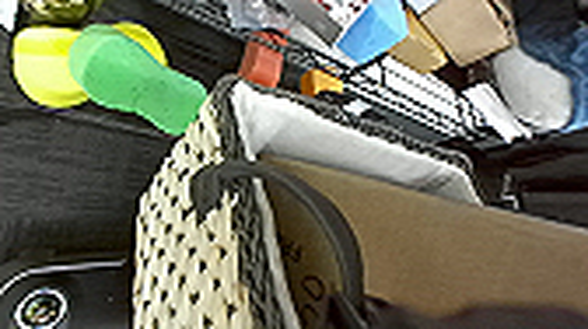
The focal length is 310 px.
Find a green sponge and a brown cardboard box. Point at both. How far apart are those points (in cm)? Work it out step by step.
Green sponge: at (131, 82), depth ≈ 48.7 cm
Brown cardboard box: at (467, 26), depth ≈ 47.7 cm
Difference across the image ≈ 52.5 cm
Depth difference = 48.7 - 47.7 = 1.0 cm
Distance = √(difference across the image² + depth difference²) = √(52.5² + 1.0²) = 52.5 cm
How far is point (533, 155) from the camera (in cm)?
134.3
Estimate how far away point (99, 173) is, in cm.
70.2
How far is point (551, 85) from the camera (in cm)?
45.4
